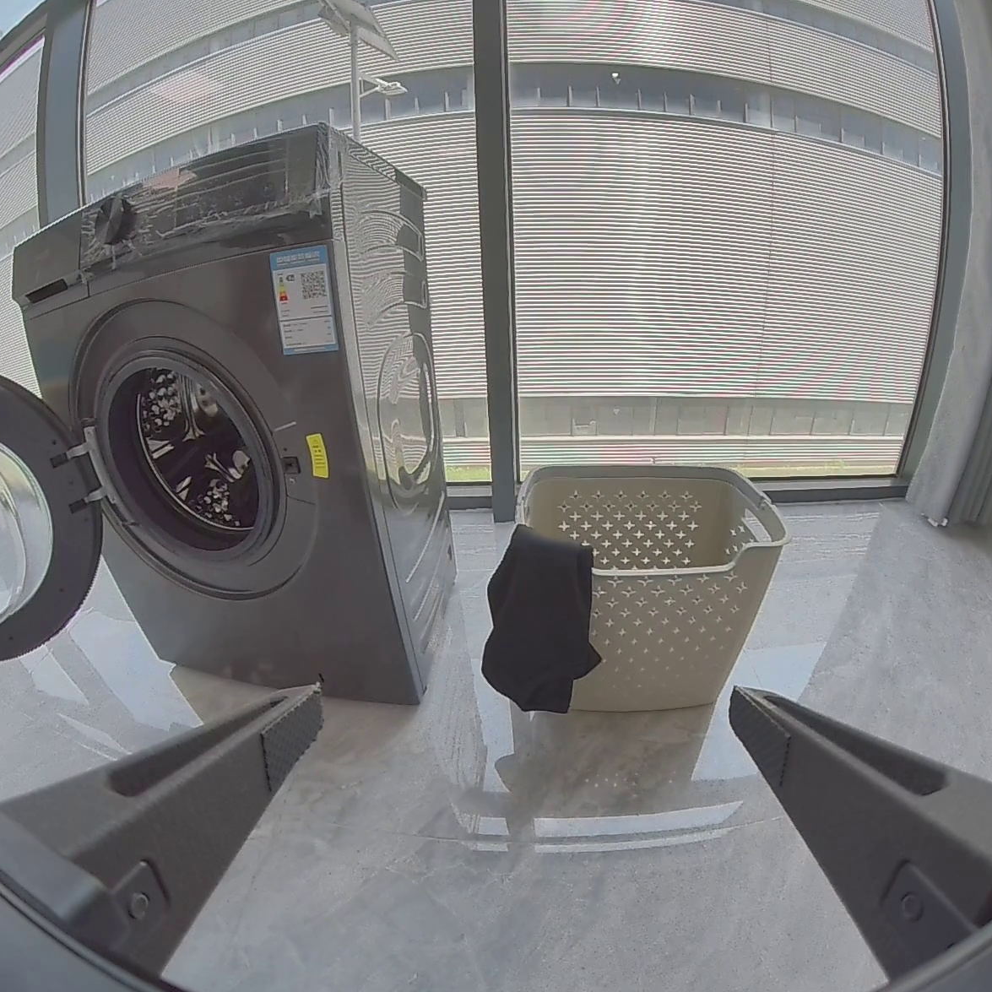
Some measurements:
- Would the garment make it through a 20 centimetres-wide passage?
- yes
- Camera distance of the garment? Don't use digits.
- fifty-four centimetres
